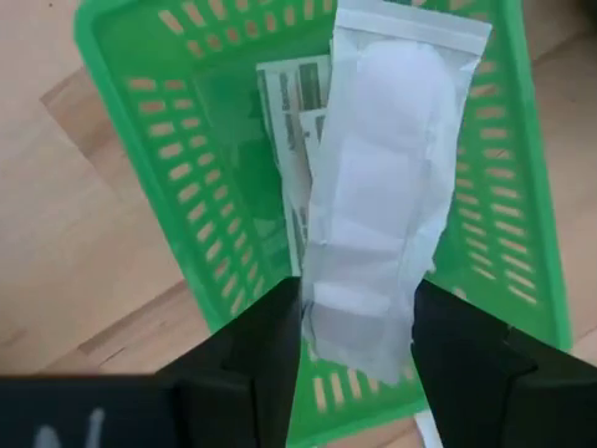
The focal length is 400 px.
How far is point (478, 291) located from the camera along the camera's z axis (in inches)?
6.63

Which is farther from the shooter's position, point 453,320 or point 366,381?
point 366,381

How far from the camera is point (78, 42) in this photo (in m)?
0.105

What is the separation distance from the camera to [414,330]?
9.6 centimetres

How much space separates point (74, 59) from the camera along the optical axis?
0.158 m

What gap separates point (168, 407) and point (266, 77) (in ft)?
0.431

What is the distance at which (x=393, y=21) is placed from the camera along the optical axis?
9.3 cm

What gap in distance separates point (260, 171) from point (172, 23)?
6.6 centimetres

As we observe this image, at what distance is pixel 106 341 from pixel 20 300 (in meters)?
0.041

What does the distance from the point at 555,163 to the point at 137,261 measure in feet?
0.630

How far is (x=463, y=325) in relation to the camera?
7.4 cm

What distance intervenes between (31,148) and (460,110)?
6.40 inches

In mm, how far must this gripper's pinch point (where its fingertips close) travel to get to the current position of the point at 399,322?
15

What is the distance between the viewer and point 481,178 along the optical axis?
0.144 meters

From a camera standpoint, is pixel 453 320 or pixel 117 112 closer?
pixel 453 320

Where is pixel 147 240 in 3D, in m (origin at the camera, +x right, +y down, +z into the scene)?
(-0.066, 0.007, 0.179)

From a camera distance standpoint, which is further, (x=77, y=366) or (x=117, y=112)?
(x=77, y=366)

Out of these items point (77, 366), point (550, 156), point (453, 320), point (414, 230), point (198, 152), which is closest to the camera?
point (453, 320)

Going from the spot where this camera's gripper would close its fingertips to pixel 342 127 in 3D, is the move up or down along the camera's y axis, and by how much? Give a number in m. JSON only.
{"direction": "up", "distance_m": 0.044}

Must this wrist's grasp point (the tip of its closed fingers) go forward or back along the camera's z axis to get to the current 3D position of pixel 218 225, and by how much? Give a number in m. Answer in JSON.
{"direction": "forward", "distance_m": 0.039}

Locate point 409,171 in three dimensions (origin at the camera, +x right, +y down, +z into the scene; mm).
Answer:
(29, -14, 102)

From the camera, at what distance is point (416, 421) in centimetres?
21.4

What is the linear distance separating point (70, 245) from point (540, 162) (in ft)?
0.605

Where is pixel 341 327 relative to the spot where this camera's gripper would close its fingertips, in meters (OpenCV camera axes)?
(-0.004, 0.009, 0.005)

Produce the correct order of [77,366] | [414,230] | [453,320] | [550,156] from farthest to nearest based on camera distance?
[77,366]
[550,156]
[414,230]
[453,320]

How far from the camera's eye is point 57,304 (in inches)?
7.31

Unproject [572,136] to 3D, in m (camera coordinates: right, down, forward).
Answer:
(0.122, -0.039, 0.171)
